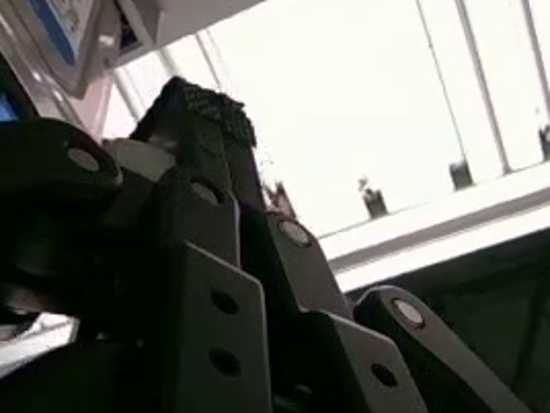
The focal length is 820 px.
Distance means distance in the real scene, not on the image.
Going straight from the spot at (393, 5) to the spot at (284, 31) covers 4.4cm.
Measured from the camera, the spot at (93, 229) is 10.9cm away.
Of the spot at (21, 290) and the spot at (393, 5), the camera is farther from the spot at (393, 5).
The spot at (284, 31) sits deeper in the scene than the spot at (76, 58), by 12.5cm.
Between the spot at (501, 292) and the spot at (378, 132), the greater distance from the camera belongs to the spot at (501, 292).
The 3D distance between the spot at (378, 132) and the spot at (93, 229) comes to 27.3cm.
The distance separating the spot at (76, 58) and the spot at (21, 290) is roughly 12.3cm.
